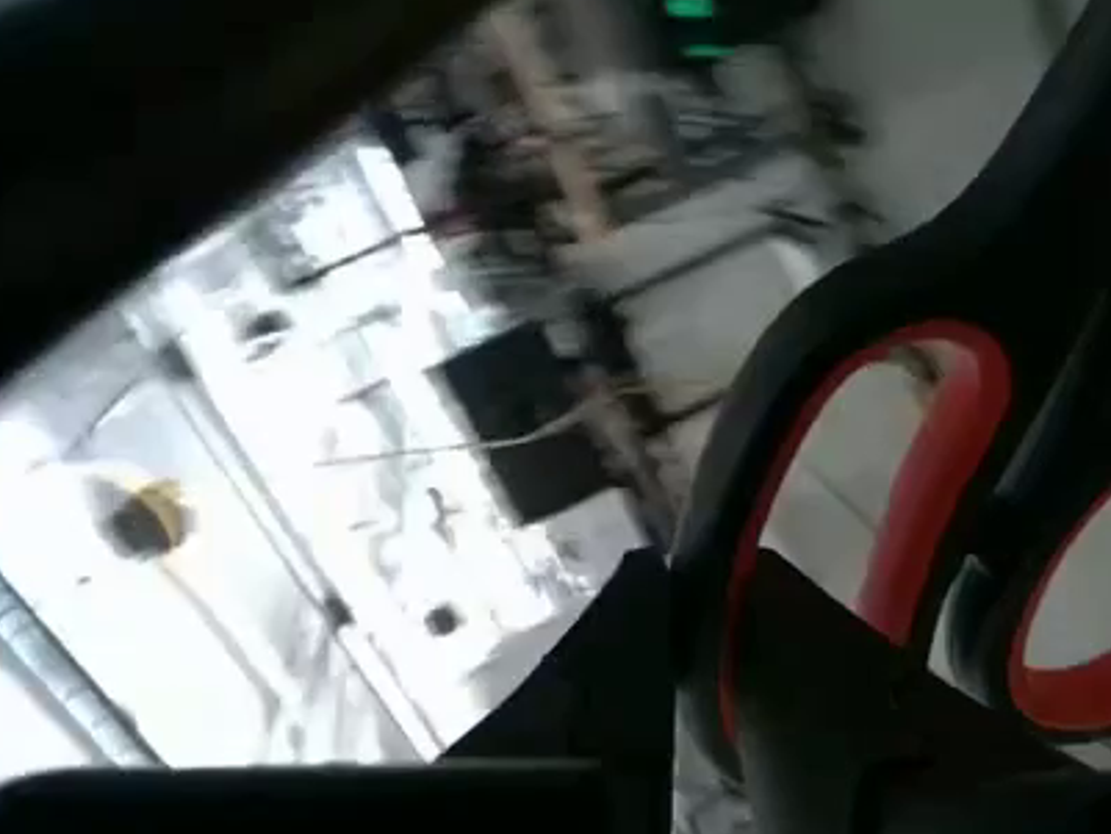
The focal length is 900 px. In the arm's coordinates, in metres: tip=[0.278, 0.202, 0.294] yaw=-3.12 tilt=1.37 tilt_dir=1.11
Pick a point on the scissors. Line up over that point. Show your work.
Scissors: at (987, 489)
Going straight down, the gripper lands at: (974, 478)
Offset right in the picture ≈ 0.002 m
Offset up in the picture ≈ -0.002 m
Picture right, in the arm's axes = (cos(yaw), sin(yaw)) = (cos(-3.12), sin(-3.12)) = (-1.000, -0.022)
Picture up, in the arm's axes = (-sin(yaw), cos(yaw)) = (0.022, -1.000)
Move = offset right × picture right + offset up × picture up = 0.002 × (-1.000, -0.022) + (-0.002) × (0.022, -1.000) = (-0.002, 0.002) m
New position = tip + move = (0.278, 0.202) + (-0.002, 0.002) = (0.276, 0.204) m
Length of the move = √((-0.002)² + 0.002²) = 0.003 m
Lined up before the move (within 0.02 m)? 0.003 < 0.02, so yes
